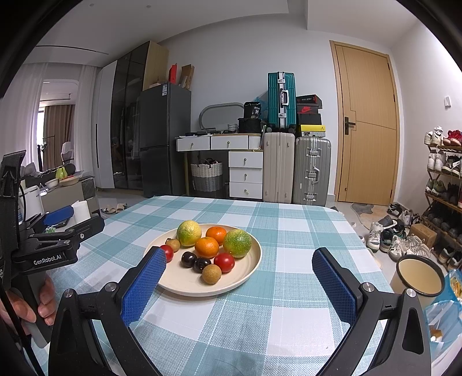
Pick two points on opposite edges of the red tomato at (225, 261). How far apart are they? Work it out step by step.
Real size ≈ 3.2 cm
Edge pixels: (218, 254), (232, 269)
Apparent size = sqrt((232 - 218)^2 + (269 - 254)^2) = 21 px
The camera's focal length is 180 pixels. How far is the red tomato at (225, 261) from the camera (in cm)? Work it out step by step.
Depth = focal length * real size / apparent size = 180 * 3.2 / 21 = 27.4 cm
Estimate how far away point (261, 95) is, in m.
1.954
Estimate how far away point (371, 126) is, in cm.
180.5
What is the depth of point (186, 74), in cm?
201.5
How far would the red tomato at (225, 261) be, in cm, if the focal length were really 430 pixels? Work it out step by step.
Depth = focal length * real size / apparent size = 430 * 3.2 / 21 = 65.5 cm
